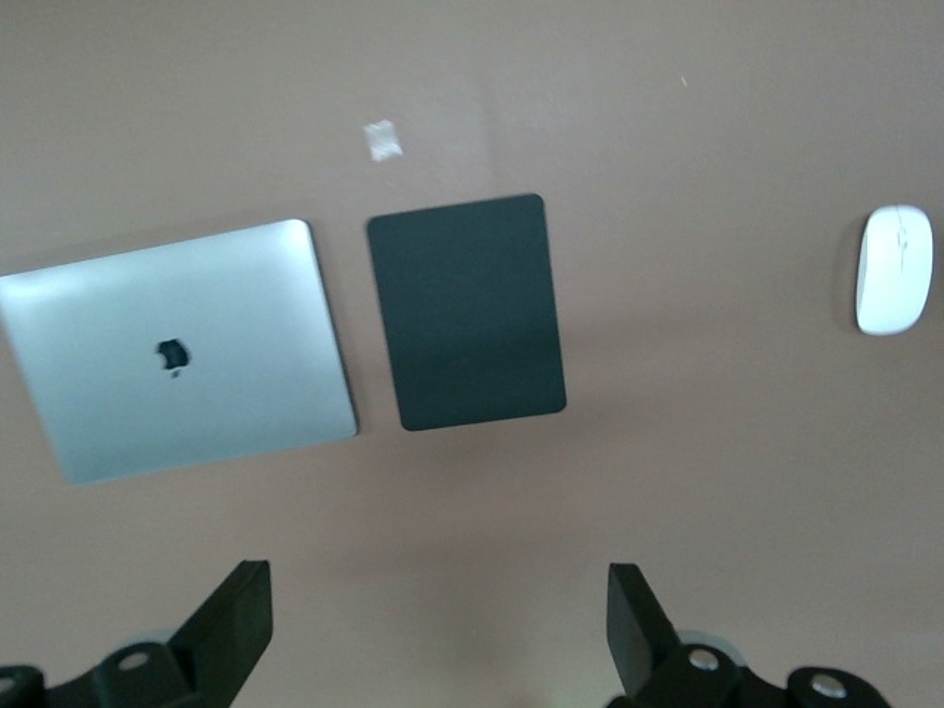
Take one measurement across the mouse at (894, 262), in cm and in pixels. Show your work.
Physical size: about 11.5 cm
Opposite edges: (890, 333), (899, 205)
Size in pixels = sqrt((899 - 890)^2 + (333 - 205)^2) = 128 px
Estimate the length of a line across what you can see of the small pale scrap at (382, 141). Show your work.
Physical size: about 3.1 cm
Opposite edges: (377, 123), (388, 158)
Size in pixels = sqrt((388 - 377)^2 + (158 - 123)^2) = 37 px
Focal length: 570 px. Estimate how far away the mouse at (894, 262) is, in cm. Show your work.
Distance = focal length * physical size / size in pixels = 570 * 11.5 / 128 = 51.2 cm
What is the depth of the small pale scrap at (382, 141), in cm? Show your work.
Distance = focal length * physical size / size in pixels = 570 * 3.1 / 37 = 47.8 cm
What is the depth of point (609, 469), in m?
0.572
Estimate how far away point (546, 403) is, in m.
0.556
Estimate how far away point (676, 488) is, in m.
0.576
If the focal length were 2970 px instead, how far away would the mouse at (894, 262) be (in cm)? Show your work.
Distance = focal length * physical size / size in pixels = 2970 * 11.5 / 128 = 266.8 cm
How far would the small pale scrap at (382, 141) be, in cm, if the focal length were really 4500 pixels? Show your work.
Distance = focal length * physical size / size in pixels = 4500 * 3.1 / 37 = 377.0 cm
